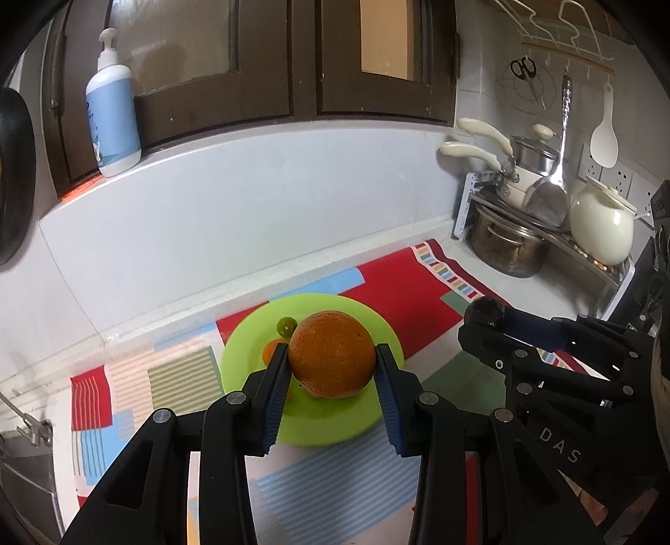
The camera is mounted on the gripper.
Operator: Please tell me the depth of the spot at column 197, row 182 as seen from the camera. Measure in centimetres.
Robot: About 24 centimetres from the camera.
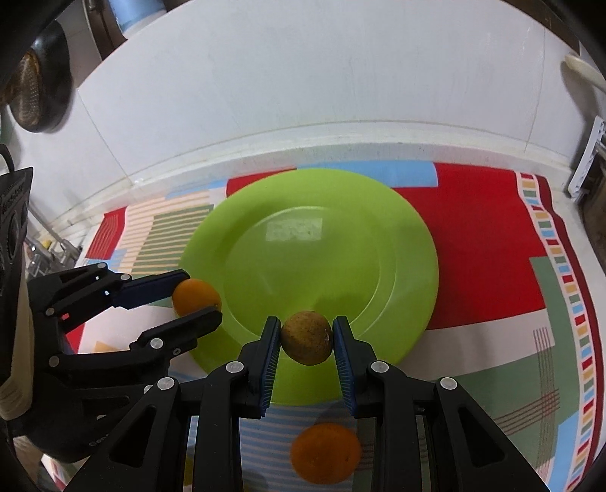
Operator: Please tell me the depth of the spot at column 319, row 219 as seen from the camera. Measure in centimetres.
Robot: About 21 centimetres from the camera.
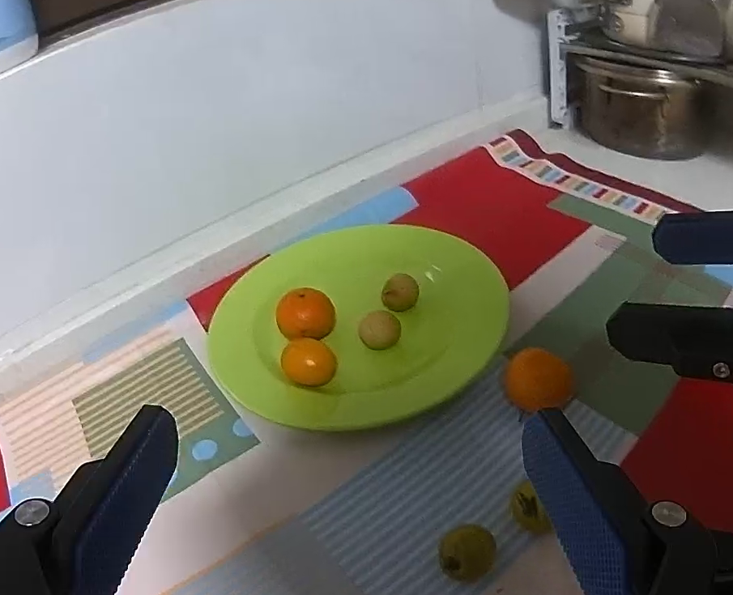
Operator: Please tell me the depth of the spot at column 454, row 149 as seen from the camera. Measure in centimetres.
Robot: About 53 centimetres from the camera.
